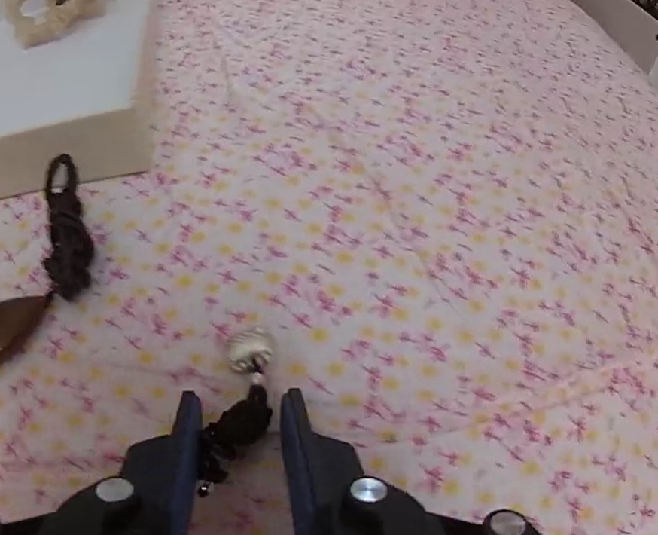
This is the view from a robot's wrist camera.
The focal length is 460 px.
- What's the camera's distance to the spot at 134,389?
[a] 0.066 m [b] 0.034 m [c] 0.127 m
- [c] 0.127 m
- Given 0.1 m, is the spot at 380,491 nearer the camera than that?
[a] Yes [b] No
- [a] Yes
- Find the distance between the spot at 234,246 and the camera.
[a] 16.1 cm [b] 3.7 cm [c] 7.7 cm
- [a] 16.1 cm
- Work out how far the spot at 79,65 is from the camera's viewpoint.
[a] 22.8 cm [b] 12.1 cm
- [a] 22.8 cm
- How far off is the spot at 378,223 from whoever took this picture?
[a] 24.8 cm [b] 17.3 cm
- [b] 17.3 cm
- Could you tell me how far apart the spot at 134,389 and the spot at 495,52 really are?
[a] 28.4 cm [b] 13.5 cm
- [a] 28.4 cm
